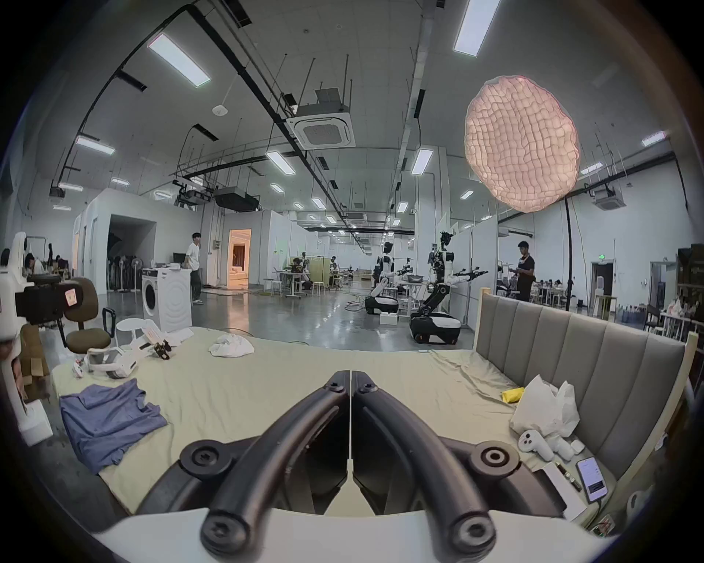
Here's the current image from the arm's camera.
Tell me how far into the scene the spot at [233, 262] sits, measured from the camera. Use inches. 276.6
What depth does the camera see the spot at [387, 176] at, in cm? 713.8
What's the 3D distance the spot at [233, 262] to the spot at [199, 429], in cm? 789.0
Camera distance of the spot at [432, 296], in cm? 272.2
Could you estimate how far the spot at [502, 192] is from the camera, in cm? 104.1
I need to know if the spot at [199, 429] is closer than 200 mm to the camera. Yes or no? no
